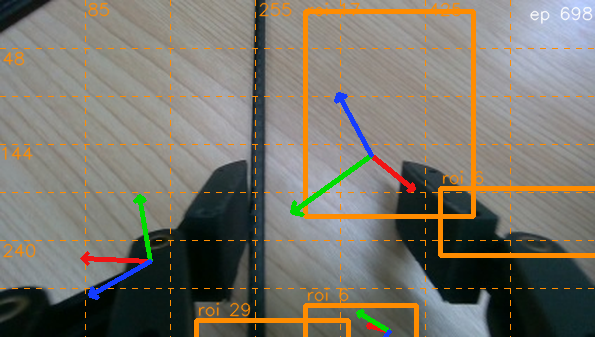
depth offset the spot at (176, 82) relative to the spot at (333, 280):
3 centimetres
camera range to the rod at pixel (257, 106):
12 centimetres
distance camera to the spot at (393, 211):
11 centimetres
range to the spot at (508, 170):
11 centimetres
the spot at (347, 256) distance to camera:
10 centimetres
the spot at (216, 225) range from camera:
7 centimetres
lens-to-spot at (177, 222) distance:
11 centimetres
